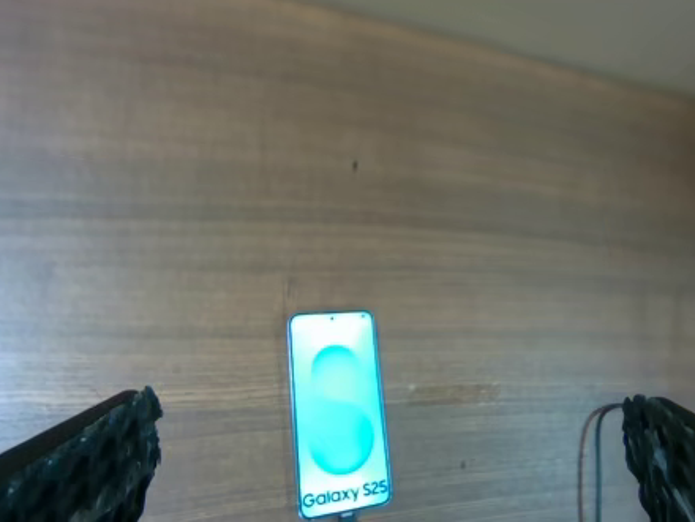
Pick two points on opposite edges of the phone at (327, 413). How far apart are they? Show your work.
Physical size ≈ 7.0 cm
Endpoints: (292, 416), (383, 410)
Size in the image = √((383 − 292)² + (416 − 410)²) = 91 px
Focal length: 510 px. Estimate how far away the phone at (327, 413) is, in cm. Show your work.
Depth = focal length × physical size / size in the image = 510 × 7.0 / 91 = 39.2 cm
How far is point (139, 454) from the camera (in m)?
0.09
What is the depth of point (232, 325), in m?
0.39
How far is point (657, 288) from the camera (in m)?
0.56
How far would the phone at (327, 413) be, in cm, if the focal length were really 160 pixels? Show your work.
Depth = focal length × physical size / size in the image = 160 × 7.0 / 91 = 12.3 cm
